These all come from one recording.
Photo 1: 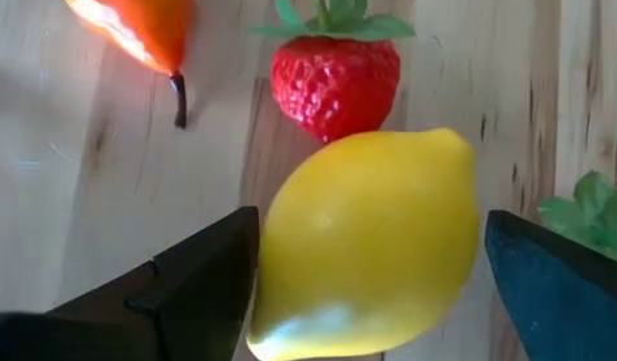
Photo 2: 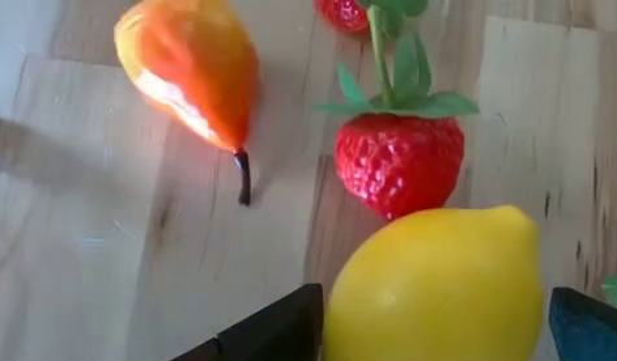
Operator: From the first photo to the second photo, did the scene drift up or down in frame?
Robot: down
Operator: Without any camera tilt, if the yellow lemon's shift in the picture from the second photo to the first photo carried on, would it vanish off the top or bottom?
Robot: top
